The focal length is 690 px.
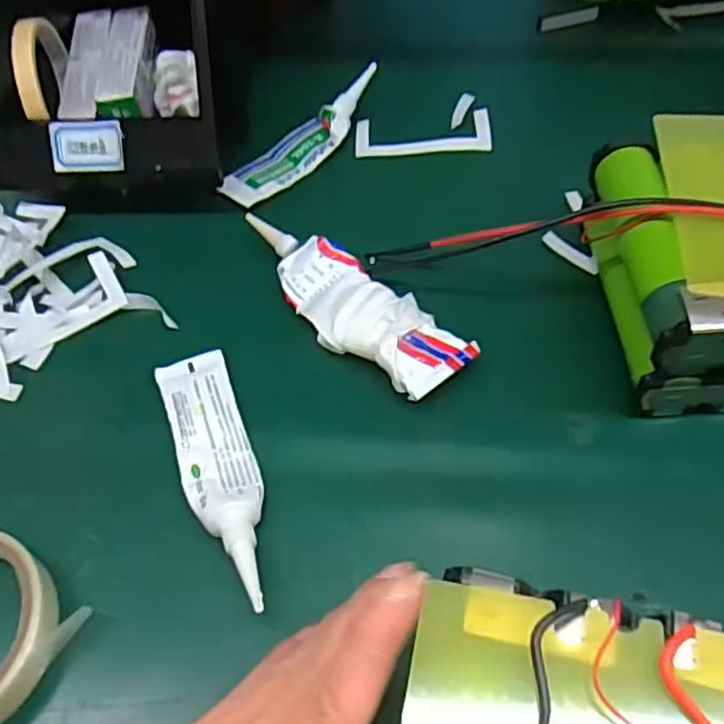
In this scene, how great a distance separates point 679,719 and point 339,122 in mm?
421

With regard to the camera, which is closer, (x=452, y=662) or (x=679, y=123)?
(x=452, y=662)

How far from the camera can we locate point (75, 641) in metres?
0.317

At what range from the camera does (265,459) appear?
1.181 ft

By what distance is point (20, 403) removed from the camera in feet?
1.303

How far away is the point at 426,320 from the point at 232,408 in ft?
0.389

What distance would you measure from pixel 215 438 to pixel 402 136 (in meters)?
0.275

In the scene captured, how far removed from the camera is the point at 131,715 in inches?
11.79

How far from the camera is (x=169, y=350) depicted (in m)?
0.404

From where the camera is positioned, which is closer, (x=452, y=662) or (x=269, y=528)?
(x=452, y=662)

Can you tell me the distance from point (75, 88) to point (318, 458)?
0.325 m

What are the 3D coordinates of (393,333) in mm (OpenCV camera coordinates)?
(17, -16, 379)

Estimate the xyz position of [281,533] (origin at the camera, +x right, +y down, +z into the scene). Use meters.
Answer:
(-0.039, 0.083, 0.335)

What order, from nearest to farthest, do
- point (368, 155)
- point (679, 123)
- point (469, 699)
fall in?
point (469, 699) → point (679, 123) → point (368, 155)

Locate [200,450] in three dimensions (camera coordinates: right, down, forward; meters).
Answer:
(-0.083, 0.046, 0.359)

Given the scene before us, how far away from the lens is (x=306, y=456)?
1.192ft

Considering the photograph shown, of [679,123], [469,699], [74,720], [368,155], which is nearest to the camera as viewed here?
[469,699]

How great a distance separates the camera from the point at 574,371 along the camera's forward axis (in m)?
0.383

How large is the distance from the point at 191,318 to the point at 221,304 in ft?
0.068

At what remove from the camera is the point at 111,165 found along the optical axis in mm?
442

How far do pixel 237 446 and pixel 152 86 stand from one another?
0.987 feet

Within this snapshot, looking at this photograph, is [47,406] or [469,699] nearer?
[469,699]

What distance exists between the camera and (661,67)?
537mm
